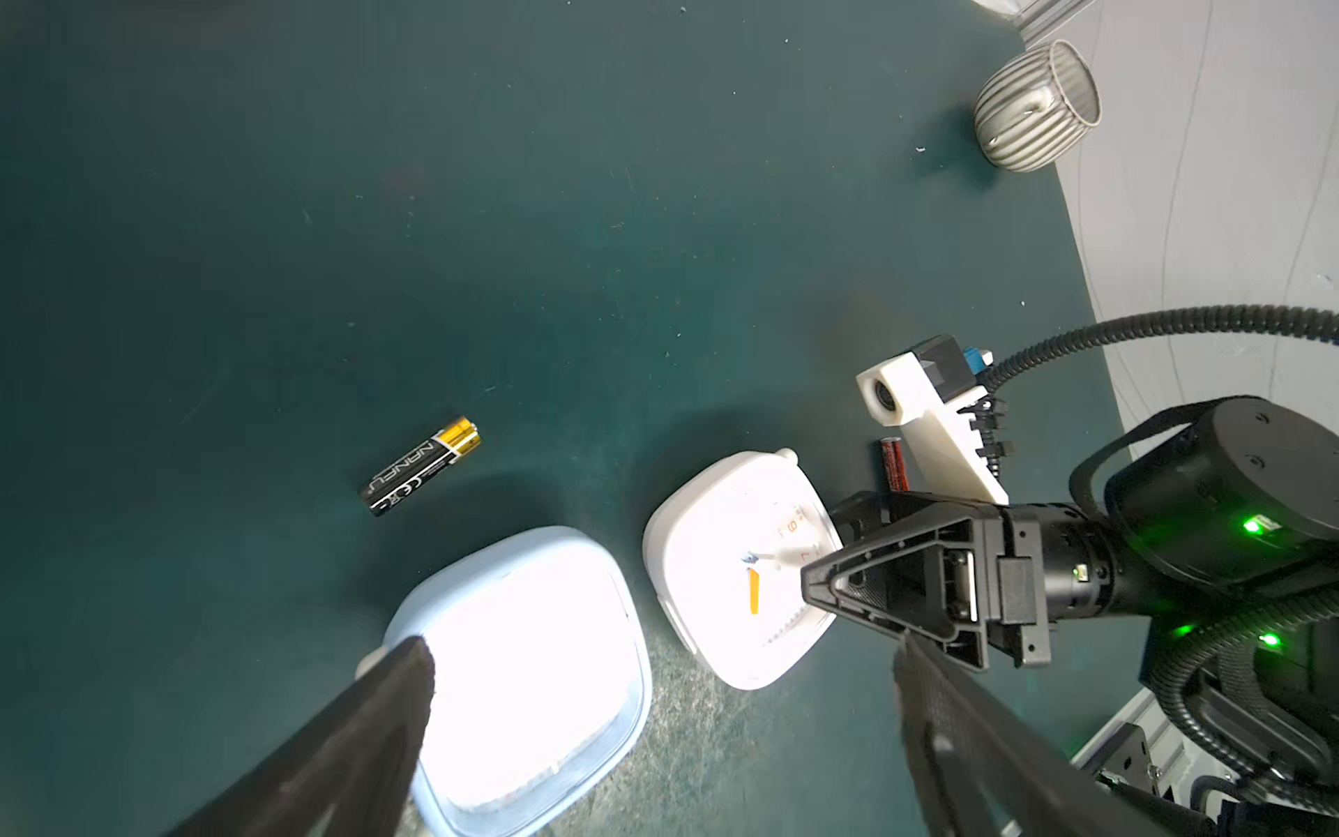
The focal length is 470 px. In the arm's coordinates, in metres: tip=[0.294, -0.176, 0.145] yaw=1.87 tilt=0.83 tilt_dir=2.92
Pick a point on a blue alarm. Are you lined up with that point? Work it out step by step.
Blue alarm: pixel (521, 674)
Spot straight below the gripper: (545, 602)
Offset right in the picture ~ -0.007 m
Offset up in the picture ~ -0.022 m
Picture right, in the arm's axes = (cos(yaw), sin(yaw)) = (cos(1.87), sin(1.87)) = (-0.295, 0.956)
Picture up, in the arm's axes = (-sin(yaw), cos(yaw)) = (-0.956, -0.295)
Move = offset right * picture right + offset up * picture up = -0.007 * (-0.295, 0.956) + (-0.022) * (-0.956, -0.295) = (0.023, 0.000) m
Goal = tip + move = (0.294, -0.176) + (0.023, 0.000) = (0.317, -0.176) m
Length of the move = sqrt(0.023**2 + 0.000**2) = 0.023 m
Lined up (within 0.02 m)? 0.023 >= 0.02, so no
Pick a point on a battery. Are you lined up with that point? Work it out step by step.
Battery: pixel (420, 469)
Spot straight below the gripper: (545, 602)
Offset right in the picture ~ -0.045 m
Offset up in the picture ~ 0.047 m
Picture right, in the arm's axes = (cos(yaw), sin(yaw)) = (cos(1.87), sin(1.87)) = (-0.295, 0.956)
Picture up, in the arm's axes = (-sin(yaw), cos(yaw)) = (-0.956, -0.295)
Move = offset right * picture right + offset up * picture up = -0.045 * (-0.295, 0.956) + 0.047 * (-0.956, -0.295) = (-0.032, -0.057) m
Goal = tip + move = (0.294, -0.176) + (-0.032, -0.057) = (0.262, -0.233) m
Length of the move = sqrt((-0.032)**2 + (-0.057)**2) = 0.065 m
Lined up (within 0.02 m)? 0.065 >= 0.02, so no
